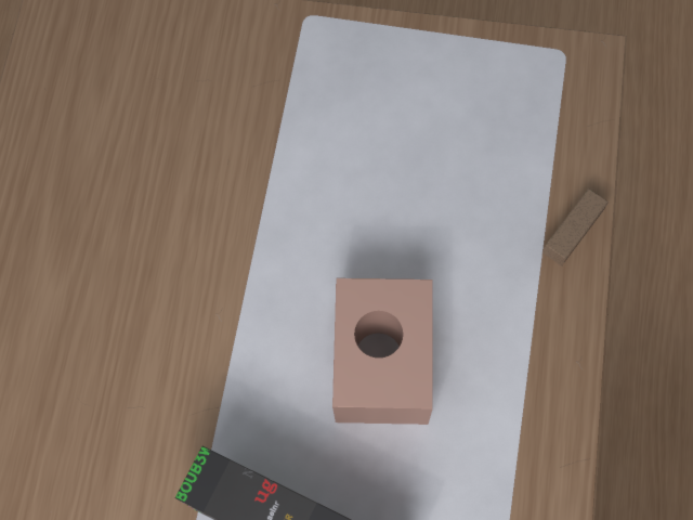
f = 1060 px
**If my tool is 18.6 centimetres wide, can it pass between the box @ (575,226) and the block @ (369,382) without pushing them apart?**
no

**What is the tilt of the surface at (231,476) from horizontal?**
approx. 0 degrees

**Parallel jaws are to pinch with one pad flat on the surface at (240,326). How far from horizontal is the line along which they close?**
approx. 89 degrees

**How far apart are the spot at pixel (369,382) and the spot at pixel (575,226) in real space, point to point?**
approx. 21.2 centimetres

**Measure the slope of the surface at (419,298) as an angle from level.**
approx. 0 degrees

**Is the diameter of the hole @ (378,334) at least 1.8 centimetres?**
yes

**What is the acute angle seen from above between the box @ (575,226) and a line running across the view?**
approx. 52 degrees

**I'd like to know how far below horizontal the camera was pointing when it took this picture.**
approx. 71 degrees

